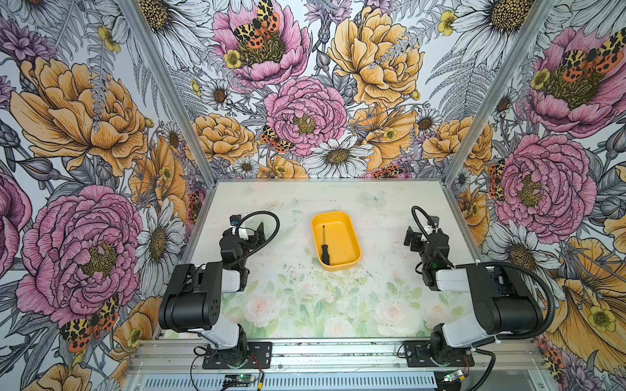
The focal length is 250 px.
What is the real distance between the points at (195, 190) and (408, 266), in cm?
97.2
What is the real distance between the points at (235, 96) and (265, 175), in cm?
41.9
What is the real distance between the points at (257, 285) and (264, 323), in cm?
13.6
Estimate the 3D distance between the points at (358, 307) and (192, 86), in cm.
99.7
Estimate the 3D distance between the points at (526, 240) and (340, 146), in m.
0.77
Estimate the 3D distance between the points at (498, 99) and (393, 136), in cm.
39.1
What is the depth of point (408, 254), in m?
0.98
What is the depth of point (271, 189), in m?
1.22
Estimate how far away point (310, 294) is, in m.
0.88
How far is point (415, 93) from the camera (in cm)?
94.7
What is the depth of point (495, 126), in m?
0.95
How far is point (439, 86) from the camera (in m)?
0.93
